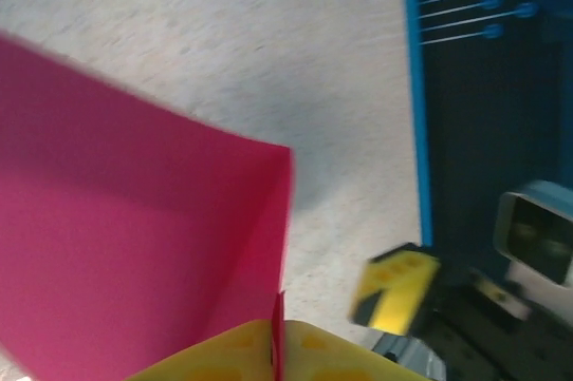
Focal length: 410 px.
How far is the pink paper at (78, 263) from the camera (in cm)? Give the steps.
Physical span ≈ 15.0 cm
Edge pixels: (33, 375), (145, 101)
Apparent span = sqrt((145 - 33)^2 + (375 - 101)^2) = 296 px
Distance = focal length * physical span / apparent span = 410 * 15.0 / 296 = 20.8 cm
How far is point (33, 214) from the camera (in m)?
0.184
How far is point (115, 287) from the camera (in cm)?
20.7
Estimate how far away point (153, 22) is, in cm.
24.0
